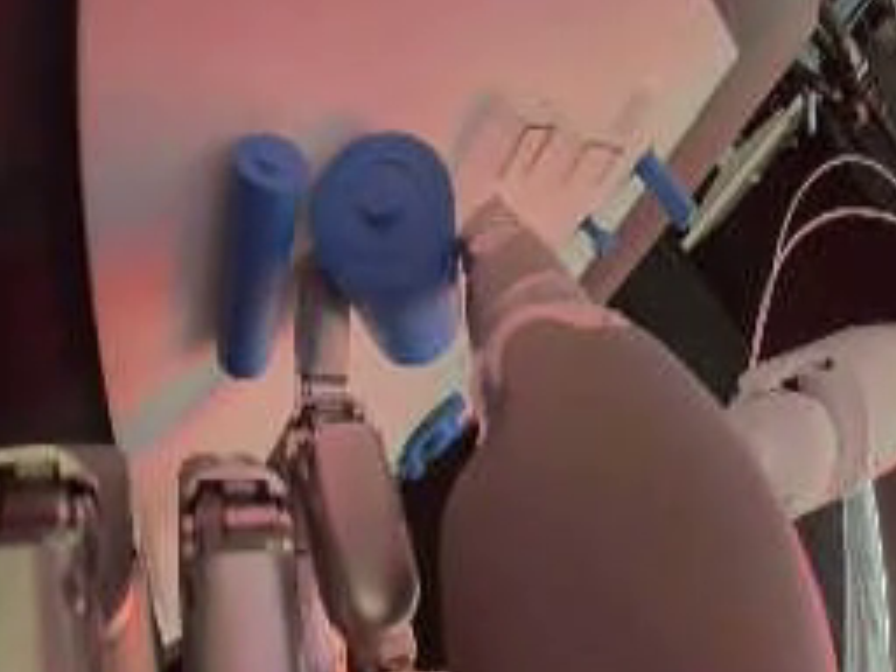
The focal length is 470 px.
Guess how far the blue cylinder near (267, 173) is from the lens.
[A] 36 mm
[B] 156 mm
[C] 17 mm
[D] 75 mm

[D]

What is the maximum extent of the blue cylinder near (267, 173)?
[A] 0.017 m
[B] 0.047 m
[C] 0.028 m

[B]

